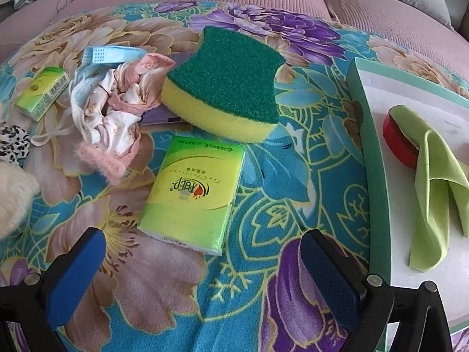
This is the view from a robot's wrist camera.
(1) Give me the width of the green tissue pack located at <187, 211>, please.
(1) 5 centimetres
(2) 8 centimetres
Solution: 1
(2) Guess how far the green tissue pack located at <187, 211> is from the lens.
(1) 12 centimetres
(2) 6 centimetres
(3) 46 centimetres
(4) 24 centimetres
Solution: 1
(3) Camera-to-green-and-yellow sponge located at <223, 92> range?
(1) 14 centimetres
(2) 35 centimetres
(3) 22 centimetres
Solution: 1
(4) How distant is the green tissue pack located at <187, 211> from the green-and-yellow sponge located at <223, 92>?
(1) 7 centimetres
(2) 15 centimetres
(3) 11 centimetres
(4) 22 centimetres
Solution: 1
